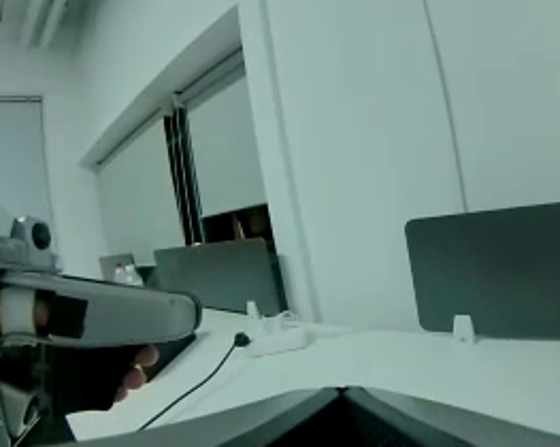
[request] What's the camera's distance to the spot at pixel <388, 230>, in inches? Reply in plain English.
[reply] The camera sees the spot at pixel <388, 230> at a depth of 28.9 in.
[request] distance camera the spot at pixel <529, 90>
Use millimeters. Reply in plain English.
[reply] Seen from the camera, the spot at pixel <529, 90> lies at a depth of 473 mm.
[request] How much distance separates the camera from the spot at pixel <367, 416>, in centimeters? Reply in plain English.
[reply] From where the picture was taken, the spot at pixel <367, 416> is about 8.7 cm away.
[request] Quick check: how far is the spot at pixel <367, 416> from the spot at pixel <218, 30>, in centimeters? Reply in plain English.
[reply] The straight-line distance between the spot at pixel <367, 416> and the spot at pixel <218, 30> is 131.0 cm.
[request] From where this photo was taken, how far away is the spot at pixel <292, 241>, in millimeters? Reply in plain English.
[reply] Relative to the camera, the spot at pixel <292, 241> sits at a depth of 923 mm.
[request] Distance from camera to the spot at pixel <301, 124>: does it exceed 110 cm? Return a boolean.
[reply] False
